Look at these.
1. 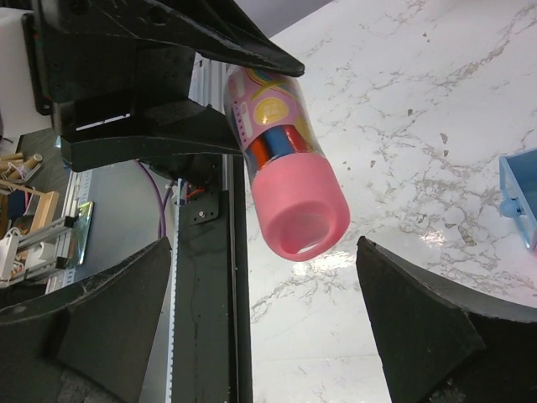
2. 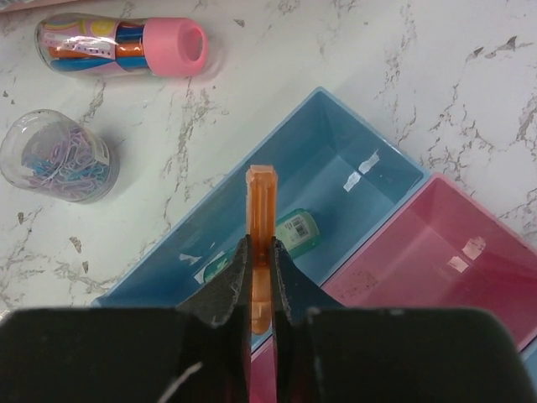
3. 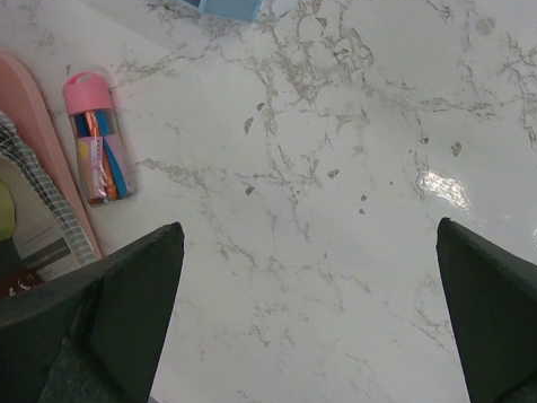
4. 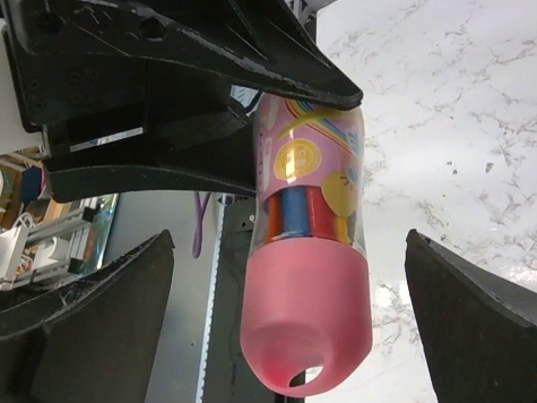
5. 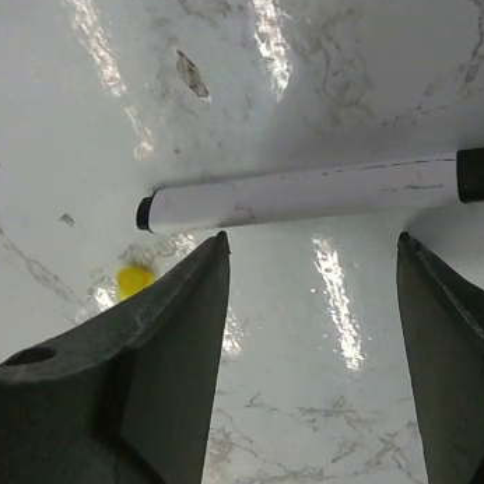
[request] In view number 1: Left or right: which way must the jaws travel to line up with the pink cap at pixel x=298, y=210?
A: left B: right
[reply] B
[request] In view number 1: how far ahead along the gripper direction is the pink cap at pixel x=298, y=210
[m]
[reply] 0.006 m
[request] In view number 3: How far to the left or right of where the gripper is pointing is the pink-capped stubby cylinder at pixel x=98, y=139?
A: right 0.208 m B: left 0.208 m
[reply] B
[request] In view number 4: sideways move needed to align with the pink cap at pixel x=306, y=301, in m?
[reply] Right 0.005 m
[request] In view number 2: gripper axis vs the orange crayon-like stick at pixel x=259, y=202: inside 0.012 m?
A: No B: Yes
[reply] A
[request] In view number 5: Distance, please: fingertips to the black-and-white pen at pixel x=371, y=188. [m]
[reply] 0.025 m
